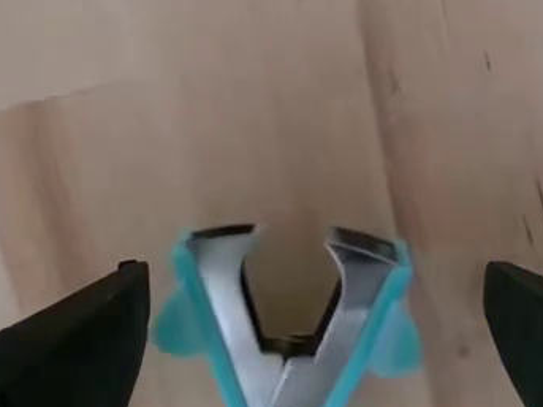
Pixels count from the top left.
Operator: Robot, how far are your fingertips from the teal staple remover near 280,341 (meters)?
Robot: 0.014m
